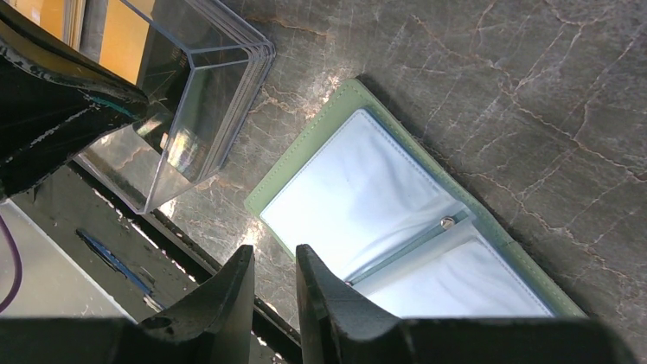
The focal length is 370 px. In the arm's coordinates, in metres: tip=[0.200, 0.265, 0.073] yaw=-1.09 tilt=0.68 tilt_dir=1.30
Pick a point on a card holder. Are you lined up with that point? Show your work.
Card holder: pixel (451, 280)
Where the gripper would land, going straight down: (332, 200)
Error right in the image ~ 0.062 m
Error up in the image ~ -0.026 m
Image right, in the arm's axes = (cos(yaw), sin(yaw)) = (cos(-1.09), sin(-1.09)) = (0.462, -0.887)
Image up, in the arm's axes = (-sin(yaw), cos(yaw)) = (0.887, 0.462)
Move = error right * image right + error up * image up = 0.062 * (0.462, -0.887) + (-0.026) * (0.887, 0.462) = (0.006, -0.067) m
New position = tip + move = (0.200, 0.265) + (0.006, -0.067) = (0.206, 0.198) m
Distance to move = sqrt(0.006**2 + (-0.067)**2) = 0.067 m
Lined up (within 0.02 m)? 0.067 >= 0.02, so no
